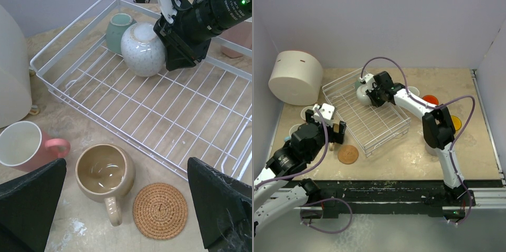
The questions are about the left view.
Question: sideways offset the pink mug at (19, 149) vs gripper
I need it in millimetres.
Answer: left 213mm

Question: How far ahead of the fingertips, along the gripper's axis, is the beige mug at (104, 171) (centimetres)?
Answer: 11.9cm

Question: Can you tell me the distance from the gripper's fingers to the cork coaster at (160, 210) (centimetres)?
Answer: 26.1cm

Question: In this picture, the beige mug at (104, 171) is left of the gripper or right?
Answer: left

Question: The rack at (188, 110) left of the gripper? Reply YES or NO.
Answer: NO

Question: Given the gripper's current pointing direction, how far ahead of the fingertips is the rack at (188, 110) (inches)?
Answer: 10.0in

